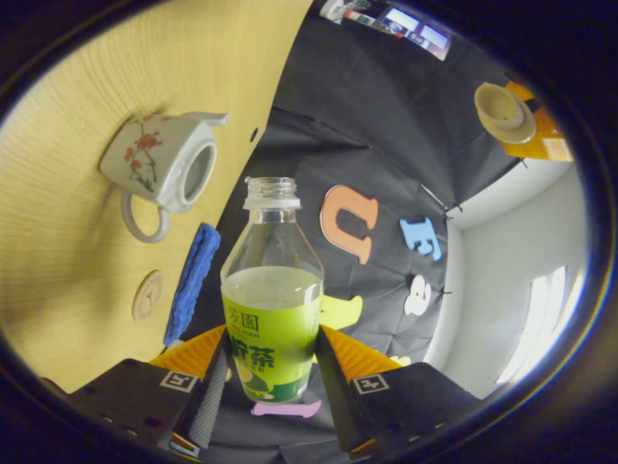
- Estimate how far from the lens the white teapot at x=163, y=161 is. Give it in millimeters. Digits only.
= 88
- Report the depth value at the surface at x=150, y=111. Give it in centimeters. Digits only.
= 11.1
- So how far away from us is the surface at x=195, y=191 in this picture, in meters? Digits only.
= 0.140
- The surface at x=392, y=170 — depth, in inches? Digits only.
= 46.9
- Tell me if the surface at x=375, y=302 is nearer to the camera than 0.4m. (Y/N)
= N.
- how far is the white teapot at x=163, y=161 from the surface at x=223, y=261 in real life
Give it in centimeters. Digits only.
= 60.0
